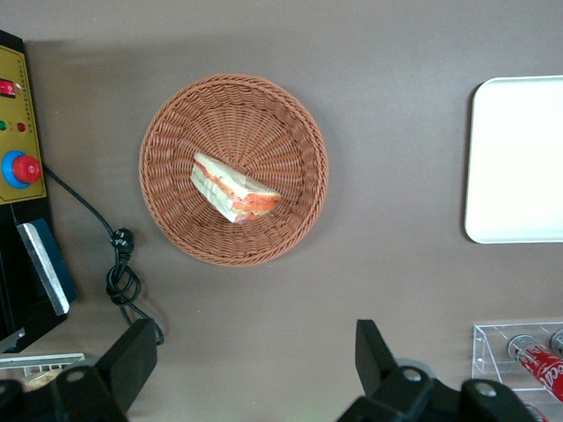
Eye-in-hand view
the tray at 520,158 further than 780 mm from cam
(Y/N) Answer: N
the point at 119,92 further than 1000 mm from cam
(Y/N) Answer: N
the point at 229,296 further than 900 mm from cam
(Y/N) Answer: N
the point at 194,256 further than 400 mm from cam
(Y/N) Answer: Y
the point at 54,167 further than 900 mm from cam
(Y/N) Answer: N
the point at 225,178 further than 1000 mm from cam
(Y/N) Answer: N
